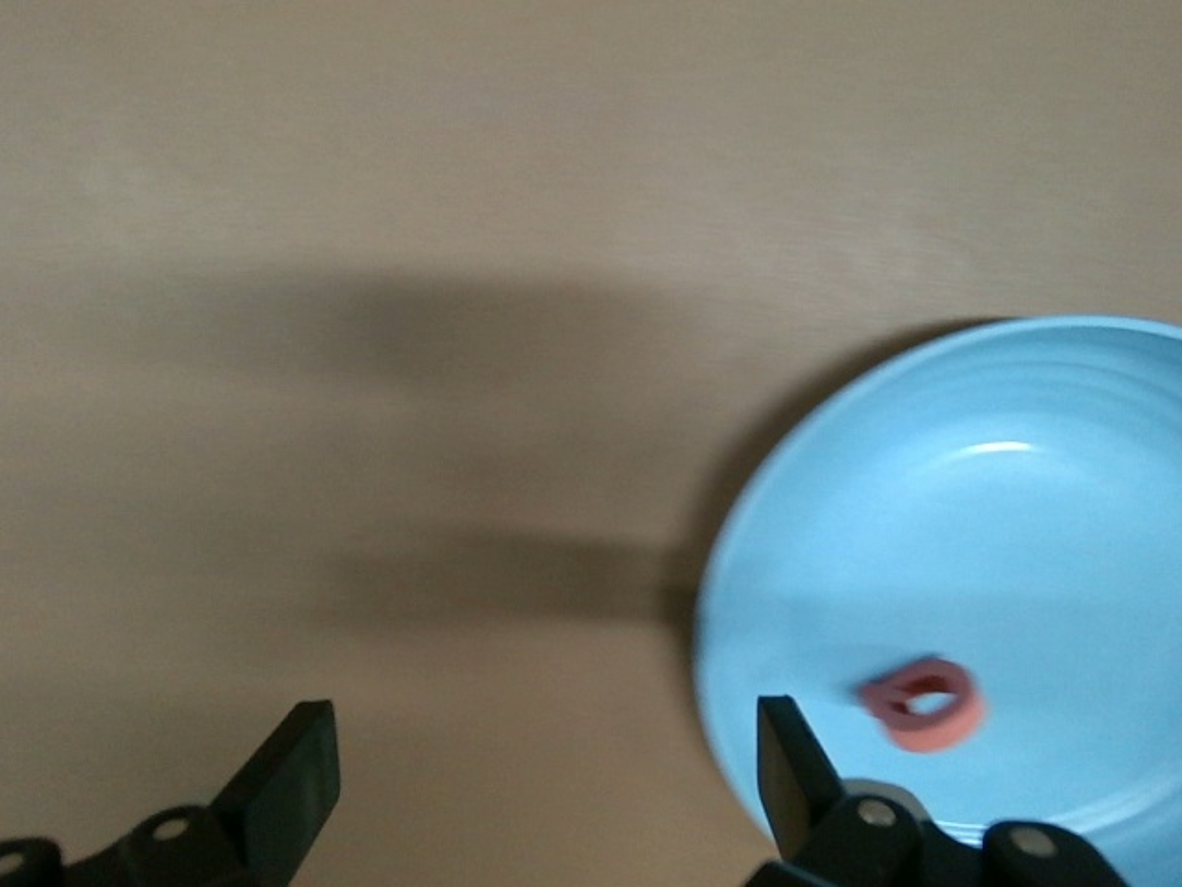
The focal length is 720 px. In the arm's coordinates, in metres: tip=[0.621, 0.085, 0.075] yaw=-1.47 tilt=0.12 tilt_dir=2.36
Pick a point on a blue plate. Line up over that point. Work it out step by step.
Blue plate: at (974, 509)
Spot straight below the gripper: (582, 579)
Gap right in the picture: about 0.123 m
Gap up in the picture: about 0.028 m
Picture right, in the arm's axes = (cos(yaw), sin(yaw)) = (cos(-1.47), sin(-1.47)) = (0.101, -0.995)
Picture up, in the arm's axes = (-sin(yaw), cos(yaw)) = (0.995, 0.101)
Move = gap right * picture right + gap up * picture up = 0.123 * (0.101, -0.995) + 0.028 * (0.995, 0.101) = (0.040, -0.120) m
Target = tip + move = (0.621, 0.085) + (0.040, -0.120) = (0.661, -0.035) m
Distance to move = sqrt(0.040^2 + (-0.120)^2) = 0.126 m
Lined up to begin with (within 0.02 m)? 0.126 >= 0.02, so no
